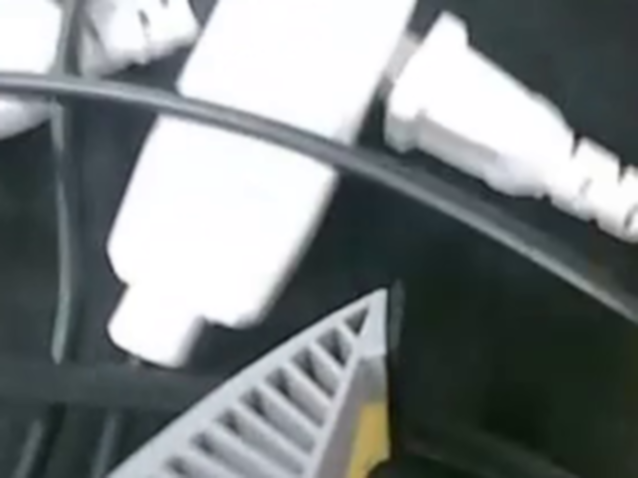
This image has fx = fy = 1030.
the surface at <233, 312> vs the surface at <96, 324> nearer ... The surface at <233, 312>
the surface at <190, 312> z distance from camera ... 13.5 centimetres
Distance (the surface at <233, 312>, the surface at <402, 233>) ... 3.1 centimetres
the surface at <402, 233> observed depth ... 15.3 centimetres
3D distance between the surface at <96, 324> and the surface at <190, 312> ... 2.7 centimetres
